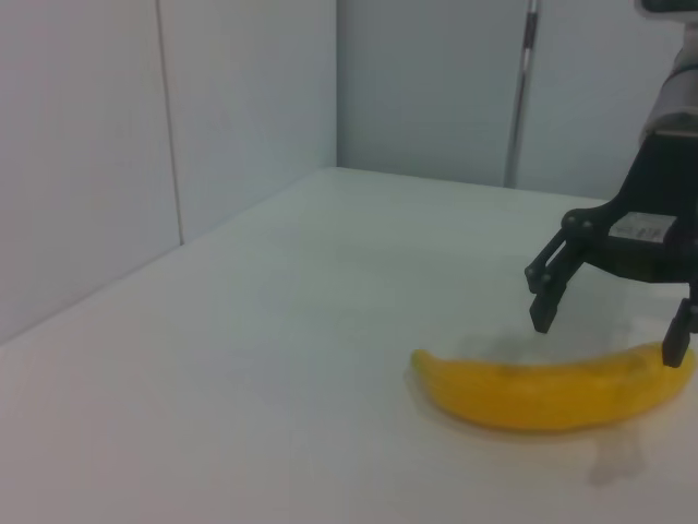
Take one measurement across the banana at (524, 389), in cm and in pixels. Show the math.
True span ≈ 16.5 cm
Edges: (425, 392), (685, 385)
Span in the image = √((685 - 425)² + (392 - 385)²) = 260 px
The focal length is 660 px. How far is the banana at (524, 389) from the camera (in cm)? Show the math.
Distance from the camera = focal length × true span / span in the image = 660 × 16.5 / 260 = 41.9 cm
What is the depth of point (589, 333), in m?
0.499
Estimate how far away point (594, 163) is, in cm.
85.9
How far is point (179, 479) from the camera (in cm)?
34.8
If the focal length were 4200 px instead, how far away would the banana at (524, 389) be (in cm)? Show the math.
Distance from the camera = focal length × true span / span in the image = 4200 × 16.5 / 260 = 266.5 cm
